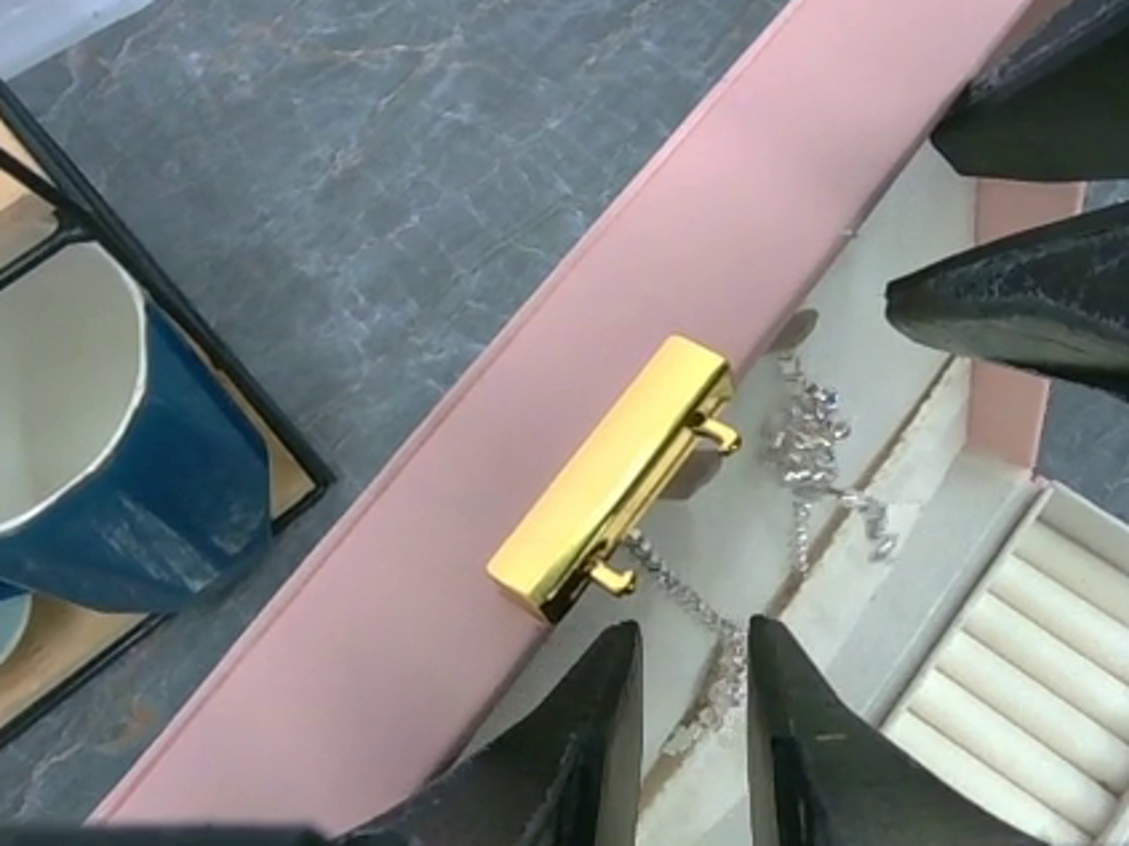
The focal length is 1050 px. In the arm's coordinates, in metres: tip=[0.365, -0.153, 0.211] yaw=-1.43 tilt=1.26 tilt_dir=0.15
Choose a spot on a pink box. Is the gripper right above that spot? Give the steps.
Pink box: at (345, 700)
Going straight down, the gripper lands at: (705, 737)
Error right in the image ~ -0.033 m
Error up in the image ~ -0.016 m, ignoring height (the point only appears above the landing spot because of the viewpoint)
Image right, in the arm's axes = (cos(yaw), sin(yaw)) = (cos(-1.43), sin(-1.43)) = (0.140, -0.990)
Image up, in the arm's axes = (-sin(yaw), cos(yaw)) = (0.990, 0.140)
Move = error right * image right + error up * image up = -0.033 * (0.140, -0.990) + (-0.016) * (0.990, 0.140) = (-0.020, 0.030) m
Goal = tip + move = (0.365, -0.153) + (-0.020, 0.030) = (0.345, -0.123) m
Distance to move = sqrt((-0.020)**2 + 0.030**2) = 0.036 m
Lined up (within 0.02 m)? 0.036 >= 0.02, so no
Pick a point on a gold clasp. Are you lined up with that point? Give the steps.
Gold clasp: at (612, 481)
Going straight down, the gripper lands at: (705, 737)
Error right in the image ~ -0.005 m
Error up in the image ~ 0.005 m
Image right, in the arm's axes = (cos(yaw), sin(yaw)) = (cos(-1.43), sin(-1.43)) = (0.140, -0.990)
Image up, in the arm's axes = (-sin(yaw), cos(yaw)) = (0.990, 0.140)
Move = error right * image right + error up * image up = -0.005 * (0.140, -0.990) + 0.005 * (0.990, 0.140) = (0.004, 0.006) m
Goal = tip + move = (0.365, -0.153) + (0.004, 0.006) = (0.369, -0.147) m
Distance to move = sqrt(0.004**2 + 0.006**2) = 0.007 m
Lined up (within 0.02 m)? 0.007 < 0.02, so yes
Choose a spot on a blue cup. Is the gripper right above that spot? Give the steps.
Blue cup: at (54, 447)
Going straight down, the gripper lands at: (705, 737)
Error right in the image ~ -0.195 m
Error up in the image ~ 0.097 m
Image right, in the arm's axes = (cos(yaw), sin(yaw)) = (cos(-1.43), sin(-1.43)) = (0.140, -0.990)
Image up, in the arm's axes = (-sin(yaw), cos(yaw)) = (0.990, 0.140)
Move = error right * image right + error up * image up = -0.195 * (0.140, -0.990) + 0.097 * (0.990, 0.140) = (0.069, 0.207) m
Goal = tip + move = (0.365, -0.153) + (0.069, 0.207) = (0.434, 0.054) m
Distance to move = sqrt(0.069**2 + 0.207**2) = 0.218 m
Lined up (within 0.02 m)? 0.218 >= 0.02, so no
